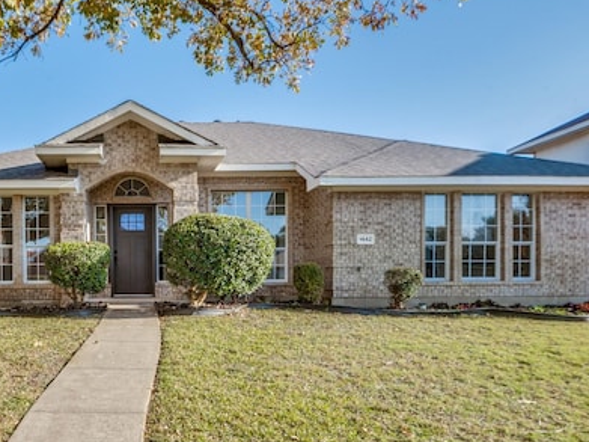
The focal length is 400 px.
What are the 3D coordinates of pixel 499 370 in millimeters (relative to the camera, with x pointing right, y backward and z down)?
(2745, -5994, 2083)

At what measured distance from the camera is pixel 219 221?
886 cm

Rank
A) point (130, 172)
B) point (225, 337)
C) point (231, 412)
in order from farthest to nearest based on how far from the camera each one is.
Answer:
point (130, 172) → point (225, 337) → point (231, 412)

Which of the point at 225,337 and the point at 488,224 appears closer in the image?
the point at 225,337

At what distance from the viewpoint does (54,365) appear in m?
4.87

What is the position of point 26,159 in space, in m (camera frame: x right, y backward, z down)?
(-8.46, -11.69, -1.96)

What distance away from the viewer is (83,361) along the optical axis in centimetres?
511

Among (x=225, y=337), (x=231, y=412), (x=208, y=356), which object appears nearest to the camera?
(x=231, y=412)

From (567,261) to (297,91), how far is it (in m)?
9.07

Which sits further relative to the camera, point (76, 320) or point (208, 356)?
point (76, 320)

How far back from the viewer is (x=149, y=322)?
778 cm

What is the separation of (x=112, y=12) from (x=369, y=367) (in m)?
7.50

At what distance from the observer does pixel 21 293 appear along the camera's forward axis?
986 cm

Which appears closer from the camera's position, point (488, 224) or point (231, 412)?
point (231, 412)

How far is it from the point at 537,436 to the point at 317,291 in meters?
6.61

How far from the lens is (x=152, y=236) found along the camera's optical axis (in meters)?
11.1

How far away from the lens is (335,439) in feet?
11.7

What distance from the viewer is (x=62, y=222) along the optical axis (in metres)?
9.74

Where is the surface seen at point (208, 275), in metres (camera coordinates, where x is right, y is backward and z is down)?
(-1.92, -8.60, 1.20)

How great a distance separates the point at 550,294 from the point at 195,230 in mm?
9864

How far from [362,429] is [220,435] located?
1.34 meters

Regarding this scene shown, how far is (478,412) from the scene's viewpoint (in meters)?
4.53

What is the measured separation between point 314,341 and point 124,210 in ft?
23.2
